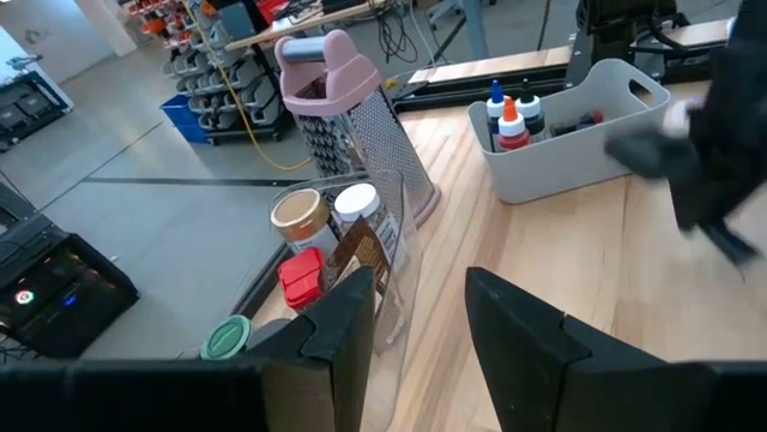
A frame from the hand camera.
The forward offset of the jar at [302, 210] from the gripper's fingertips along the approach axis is 0.285 meters.
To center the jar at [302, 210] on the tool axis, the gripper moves 0.099 meters to the left and 0.074 meters down.
